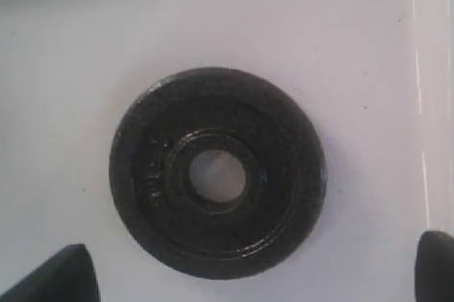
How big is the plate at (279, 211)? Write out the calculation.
Real span: about 9.3 cm
Opposite edges: (109, 173), (325, 173)
Span in pixels = 325 - 109 = 216 px
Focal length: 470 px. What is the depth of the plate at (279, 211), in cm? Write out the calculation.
Distance from the camera = focal length * real span / span in pixels = 470 * 9.3 / 216 = 20.2 cm
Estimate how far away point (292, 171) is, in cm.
19.6
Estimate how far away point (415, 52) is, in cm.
20.1
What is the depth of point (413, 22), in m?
0.199
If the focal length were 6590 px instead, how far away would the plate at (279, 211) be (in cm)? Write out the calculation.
Distance from the camera = focal length * real span / span in pixels = 6590 * 9.3 / 216 = 283.7 cm
